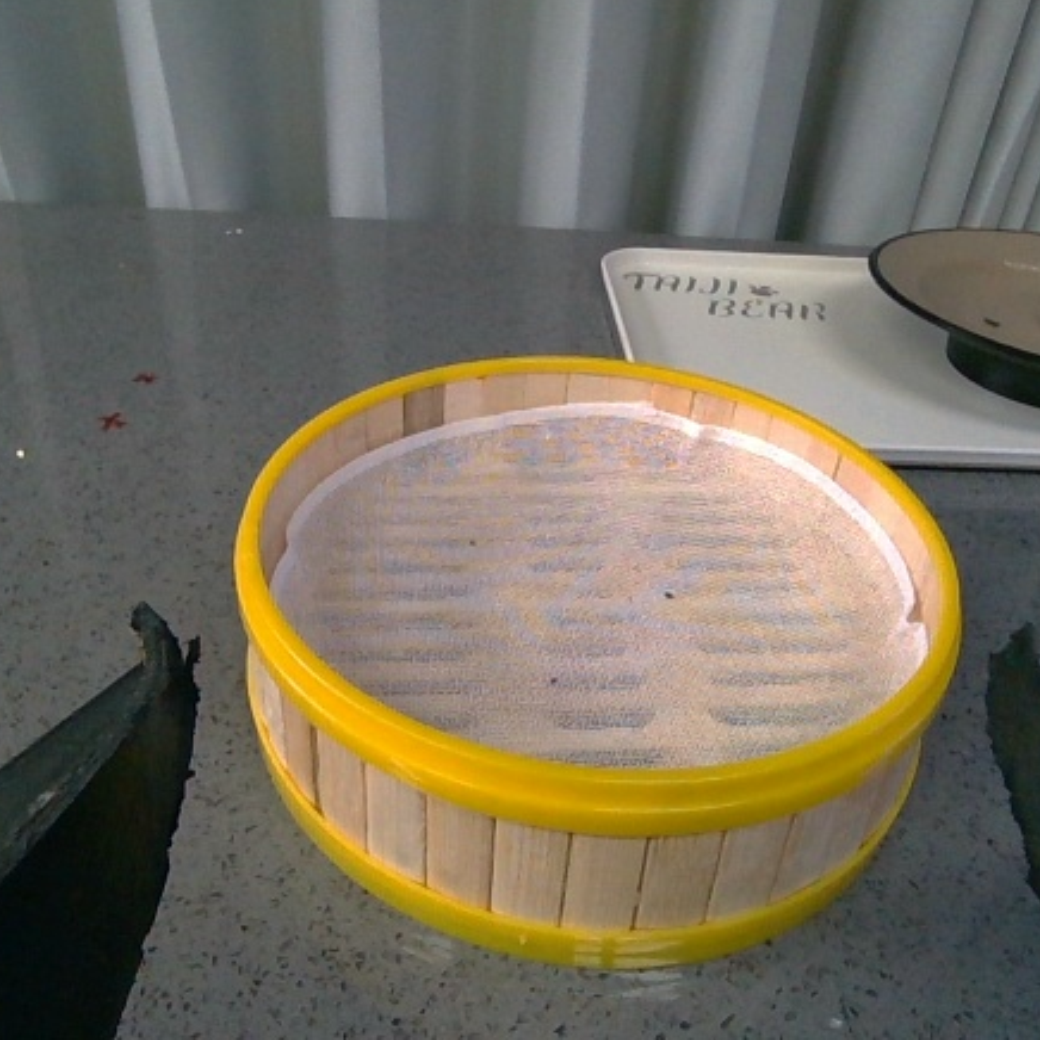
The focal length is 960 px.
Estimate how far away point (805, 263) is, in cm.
69.1
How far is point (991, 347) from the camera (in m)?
0.49
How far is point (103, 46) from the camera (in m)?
0.70
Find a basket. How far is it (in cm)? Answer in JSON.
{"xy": [564, 859], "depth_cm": 21.7}
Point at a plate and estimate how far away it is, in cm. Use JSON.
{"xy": [993, 287], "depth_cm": 58.3}
